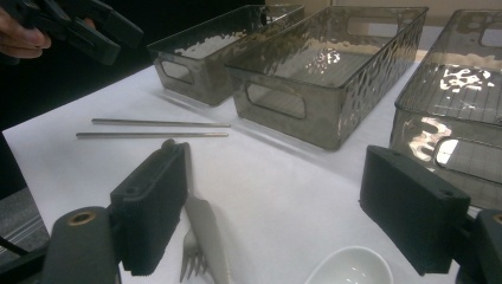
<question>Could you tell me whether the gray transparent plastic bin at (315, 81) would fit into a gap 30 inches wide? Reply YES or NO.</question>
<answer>YES.</answer>
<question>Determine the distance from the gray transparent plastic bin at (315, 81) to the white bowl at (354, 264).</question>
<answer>11.2 inches.</answer>
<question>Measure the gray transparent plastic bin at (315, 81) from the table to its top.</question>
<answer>3.0 inches.</answer>
